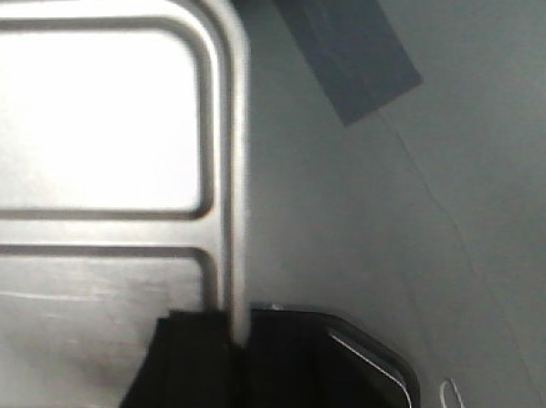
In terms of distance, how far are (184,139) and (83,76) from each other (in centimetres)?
2.2

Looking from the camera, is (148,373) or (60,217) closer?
(148,373)

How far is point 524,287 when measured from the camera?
0.959 m

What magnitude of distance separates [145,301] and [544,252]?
0.935 metres

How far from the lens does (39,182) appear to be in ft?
0.395

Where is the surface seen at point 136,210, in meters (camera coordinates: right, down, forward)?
(-0.027, 0.001, 0.122)

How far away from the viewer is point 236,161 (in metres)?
0.117

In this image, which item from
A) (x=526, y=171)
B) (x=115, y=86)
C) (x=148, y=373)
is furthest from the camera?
(x=526, y=171)

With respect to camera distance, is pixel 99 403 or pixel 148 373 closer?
pixel 148 373

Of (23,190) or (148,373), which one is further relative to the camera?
(23,190)

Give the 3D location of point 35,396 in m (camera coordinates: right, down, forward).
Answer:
(-0.054, 0.044, 0.139)

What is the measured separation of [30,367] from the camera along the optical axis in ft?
0.447

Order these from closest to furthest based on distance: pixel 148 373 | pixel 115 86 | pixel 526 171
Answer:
pixel 148 373 → pixel 115 86 → pixel 526 171

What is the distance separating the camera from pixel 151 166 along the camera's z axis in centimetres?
12.0

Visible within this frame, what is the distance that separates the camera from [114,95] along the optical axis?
0.380 ft

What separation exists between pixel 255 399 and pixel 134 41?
0.069 m

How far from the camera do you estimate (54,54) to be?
114mm

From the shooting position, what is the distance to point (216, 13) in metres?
0.109

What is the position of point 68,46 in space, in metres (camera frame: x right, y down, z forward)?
(-0.039, -0.030, 0.114)

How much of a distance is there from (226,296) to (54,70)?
55 mm

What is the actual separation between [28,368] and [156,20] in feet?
0.270

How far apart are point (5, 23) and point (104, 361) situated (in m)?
0.074

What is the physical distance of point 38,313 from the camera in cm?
13.1
